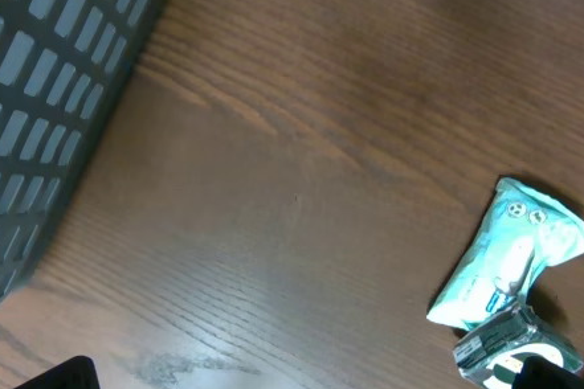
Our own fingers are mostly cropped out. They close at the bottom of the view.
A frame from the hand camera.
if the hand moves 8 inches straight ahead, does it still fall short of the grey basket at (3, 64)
No.
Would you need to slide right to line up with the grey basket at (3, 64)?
No.
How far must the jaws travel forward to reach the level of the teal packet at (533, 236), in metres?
Approximately 0.21 metres.
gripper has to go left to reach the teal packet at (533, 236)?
No.
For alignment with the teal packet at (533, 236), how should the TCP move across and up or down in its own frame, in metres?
Right 0.17 metres, then down 0.07 metres.
